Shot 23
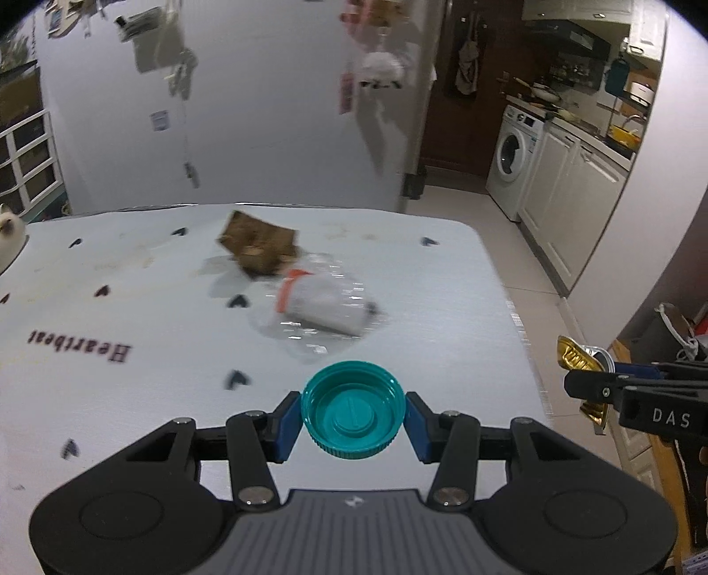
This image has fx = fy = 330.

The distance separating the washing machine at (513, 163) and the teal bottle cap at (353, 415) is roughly 255.5 cm.
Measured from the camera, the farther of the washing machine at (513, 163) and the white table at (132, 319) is the washing machine.
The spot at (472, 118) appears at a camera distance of 234.0 cm.
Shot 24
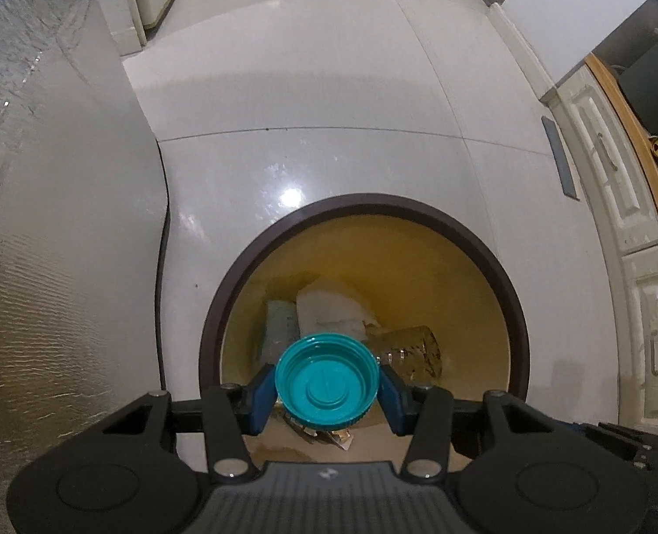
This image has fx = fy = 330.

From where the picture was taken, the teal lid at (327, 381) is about 13.7 cm away.
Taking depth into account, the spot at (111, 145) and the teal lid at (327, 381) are 30.6 cm apart.
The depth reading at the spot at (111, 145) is 26.0 cm.
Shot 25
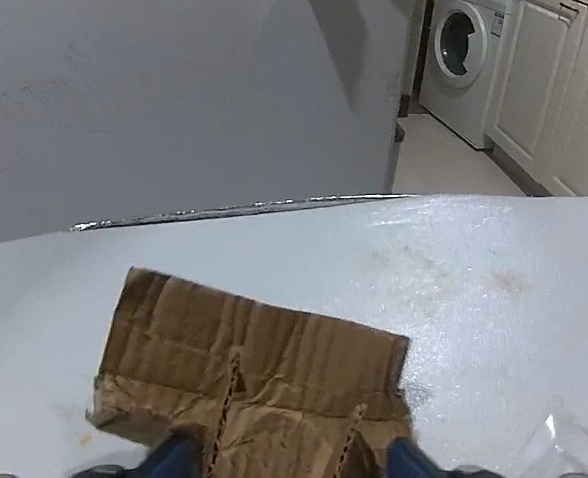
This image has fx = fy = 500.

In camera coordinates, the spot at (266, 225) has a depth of 29.2 cm.
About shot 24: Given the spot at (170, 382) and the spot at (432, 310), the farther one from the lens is the spot at (170, 382).
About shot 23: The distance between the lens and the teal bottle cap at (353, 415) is 14.1 cm.
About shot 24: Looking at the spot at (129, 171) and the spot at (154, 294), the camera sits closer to the spot at (129, 171).
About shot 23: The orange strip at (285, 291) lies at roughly 36.0 cm from the camera.
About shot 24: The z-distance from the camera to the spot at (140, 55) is 53.6 cm.
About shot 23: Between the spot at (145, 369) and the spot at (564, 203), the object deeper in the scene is the spot at (564, 203).
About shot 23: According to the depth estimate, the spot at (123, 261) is 43.8 cm from the camera.
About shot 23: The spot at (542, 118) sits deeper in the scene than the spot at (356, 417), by 147.5 cm.
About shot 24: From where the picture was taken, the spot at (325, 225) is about 23.6 cm away.
